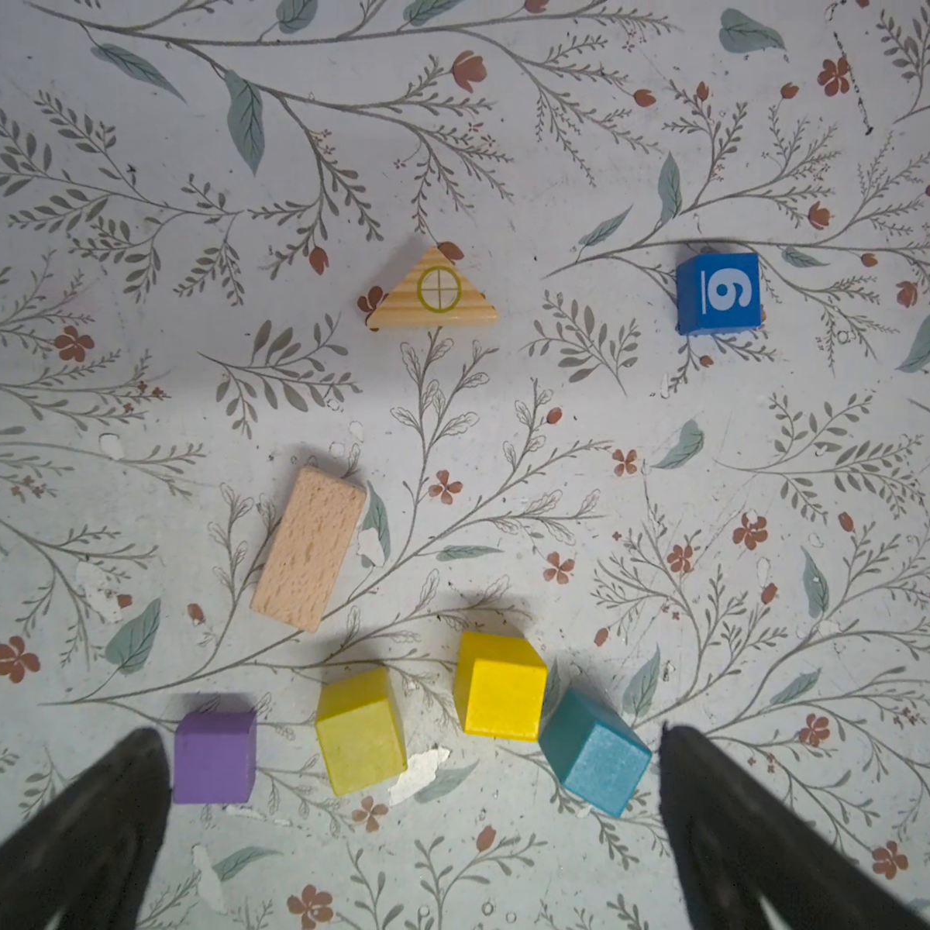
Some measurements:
[request] Suppose a robot must pull the tan block near column 309, row 547, not push it, so it ends up further off-centre in the image. Which side of the tan block near column 309, row 547 should the gripper hold, left or right?
[reply] Left.
[request] Scanning the photo from top to bottom, do you reach the triangle block near column 433, row 293 after the tan block near column 309, row 547?
[reply] No.
